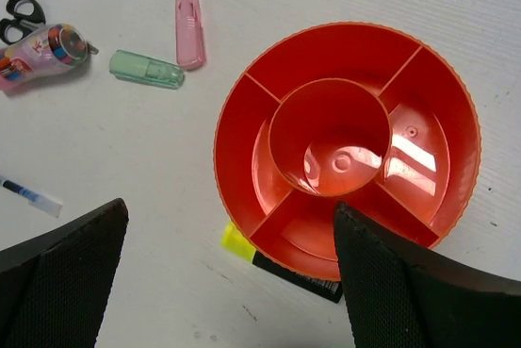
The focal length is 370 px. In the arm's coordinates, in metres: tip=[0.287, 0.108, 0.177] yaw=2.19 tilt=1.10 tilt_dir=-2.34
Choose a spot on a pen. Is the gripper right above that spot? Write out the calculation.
Pen: pixel (46, 204)
Spot straight below the gripper: (279, 216)
Error right in the image ~ -0.280 m
Error up in the image ~ 0.019 m
Image right, in the arm's axes = (cos(yaw), sin(yaw)) = (cos(2.19), sin(2.19)) = (-0.580, 0.814)
Image up, in the arm's axes = (-sin(yaw), cos(yaw)) = (-0.814, -0.580)
Move = error right * image right + error up * image up = -0.280 * (-0.580, 0.814) + 0.019 * (-0.814, -0.580) = (0.147, -0.239) m
New position = tip + move = (0.287, 0.108) + (0.147, -0.239) = (0.434, -0.131) m
Distance to move = sqrt(0.147**2 + (-0.239)**2) = 0.281 m
Lined up (within 0.02 m)? 0.281 >= 0.02, so no
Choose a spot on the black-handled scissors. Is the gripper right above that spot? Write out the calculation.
Black-handled scissors: pixel (27, 24)
Spot straight below the gripper: (279, 216)
Error right in the image ~ -0.330 m
Error up in the image ~ 0.236 m
Image right, in the arm's axes = (cos(yaw), sin(yaw)) = (cos(2.19), sin(2.19)) = (-0.580, 0.814)
Image up, in the arm's axes = (-sin(yaw), cos(yaw)) = (-0.814, -0.580)
Move = error right * image right + error up * image up = -0.330 * (-0.580, 0.814) + 0.236 * (-0.814, -0.580) = (-0.001, -0.405) m
New position = tip + move = (0.287, 0.108) + (-0.001, -0.405) = (0.286, -0.297) m
Distance to move = sqrt((-0.001)**2 + (-0.405)**2) = 0.405 m
Lined up (within 0.02 m)? 0.405 >= 0.02, so no
